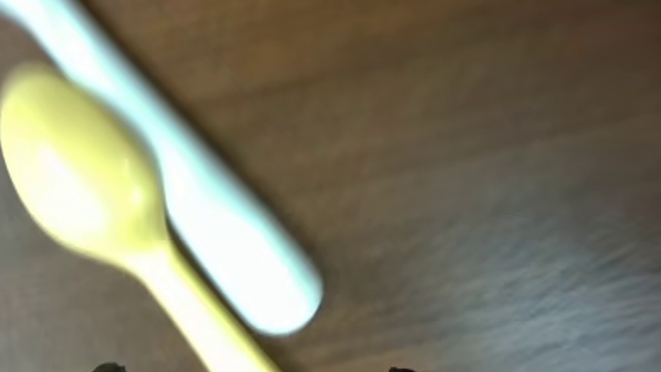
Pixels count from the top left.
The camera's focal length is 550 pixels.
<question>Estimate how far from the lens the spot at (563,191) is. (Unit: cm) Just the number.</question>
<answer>15.9</answer>
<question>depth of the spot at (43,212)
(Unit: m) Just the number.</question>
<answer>0.131</answer>
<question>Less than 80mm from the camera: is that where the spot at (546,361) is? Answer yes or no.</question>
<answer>no</answer>
